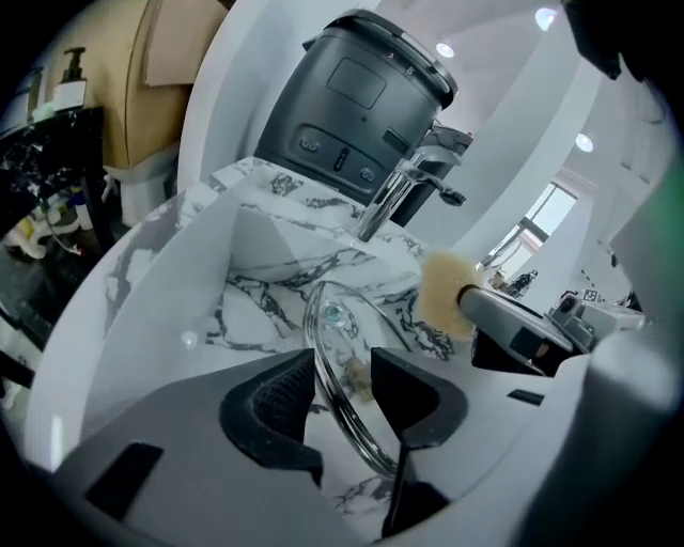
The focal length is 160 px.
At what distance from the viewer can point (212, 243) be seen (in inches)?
5.16

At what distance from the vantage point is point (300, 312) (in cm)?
27.9

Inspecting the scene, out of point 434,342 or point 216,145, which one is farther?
point 216,145

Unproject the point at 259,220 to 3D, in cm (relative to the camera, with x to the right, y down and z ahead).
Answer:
(-11.1, -7.0, 20.0)

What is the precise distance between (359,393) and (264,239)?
27.9 centimetres

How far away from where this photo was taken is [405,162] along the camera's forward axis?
206 mm

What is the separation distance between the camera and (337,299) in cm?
34.3

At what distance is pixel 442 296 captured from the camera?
13.8 centimetres

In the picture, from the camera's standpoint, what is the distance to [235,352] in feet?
0.592

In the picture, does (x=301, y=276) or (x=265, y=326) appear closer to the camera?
(x=265, y=326)

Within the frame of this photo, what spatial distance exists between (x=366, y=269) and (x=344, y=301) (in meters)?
0.096

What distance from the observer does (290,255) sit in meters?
0.251

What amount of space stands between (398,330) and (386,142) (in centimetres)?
63.6

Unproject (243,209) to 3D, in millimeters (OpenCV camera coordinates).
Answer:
(-128, -82, 185)

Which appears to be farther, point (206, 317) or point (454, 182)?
point (454, 182)

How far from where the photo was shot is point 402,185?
0.219 meters

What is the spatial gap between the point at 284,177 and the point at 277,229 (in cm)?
9.8
